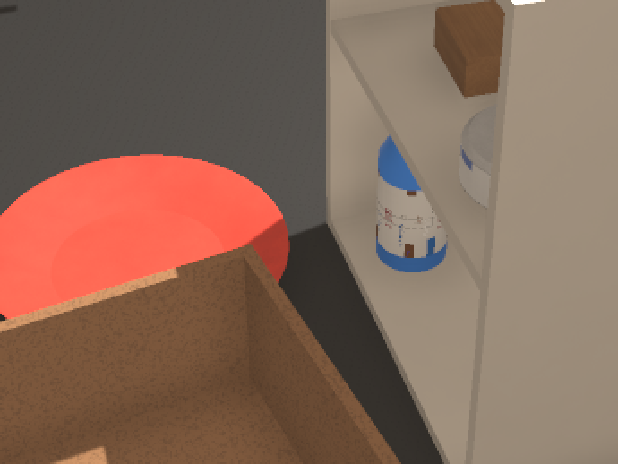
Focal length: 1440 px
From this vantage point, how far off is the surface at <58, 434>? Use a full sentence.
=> The camera is separated from the surface at <58, 434> by 996 mm.
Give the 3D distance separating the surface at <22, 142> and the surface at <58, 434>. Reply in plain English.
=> Straight-line distance, the surface at <22, 142> to the surface at <58, 434>: 364 mm.
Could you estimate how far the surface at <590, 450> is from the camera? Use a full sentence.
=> The photo places the surface at <590, 450> at a depth of 951 mm.
